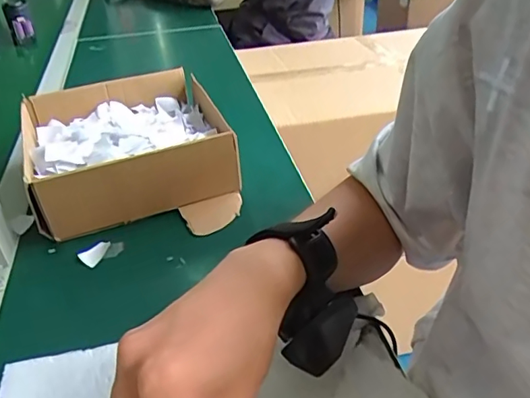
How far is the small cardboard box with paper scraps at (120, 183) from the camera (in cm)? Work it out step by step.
Opposite edges: (22, 151), (238, 151)
True size ≈ 24.9 cm
Size in pixels = 238 - 22 = 216 px
Focal length ≈ 500 px
Depth = focal length · true size / size in pixels = 500 · 24.9 / 216 = 57.6 cm
